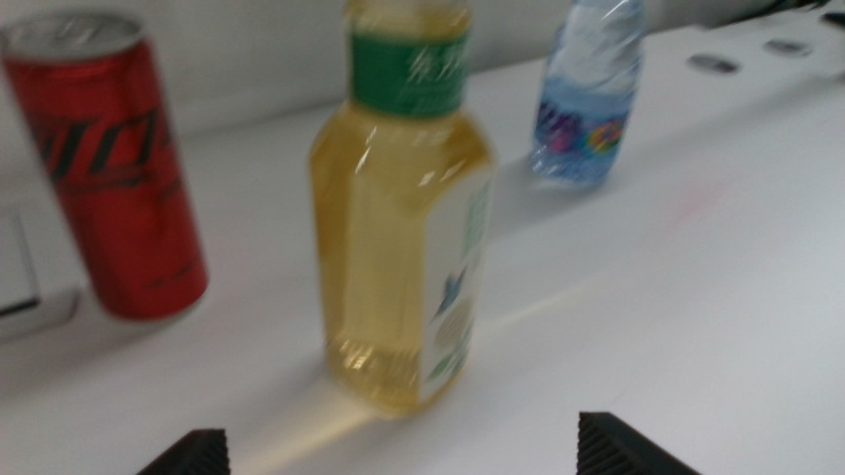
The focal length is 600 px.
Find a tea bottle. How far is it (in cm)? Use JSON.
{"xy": [403, 224], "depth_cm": 19.4}
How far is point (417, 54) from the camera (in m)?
0.17
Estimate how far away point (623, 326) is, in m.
0.31
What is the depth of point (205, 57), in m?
0.42
